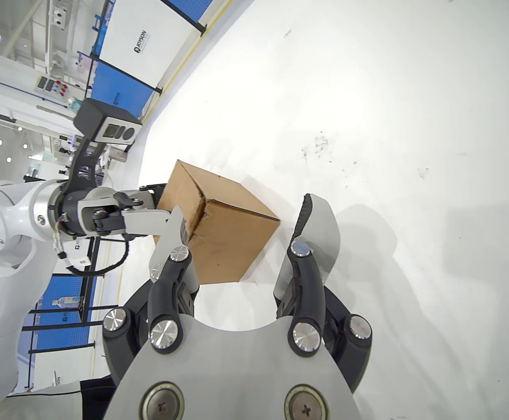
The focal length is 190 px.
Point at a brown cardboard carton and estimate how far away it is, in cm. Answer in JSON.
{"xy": [228, 226], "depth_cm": 14.9}
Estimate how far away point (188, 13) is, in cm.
203.1
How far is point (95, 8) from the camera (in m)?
2.60
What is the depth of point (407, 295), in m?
0.10
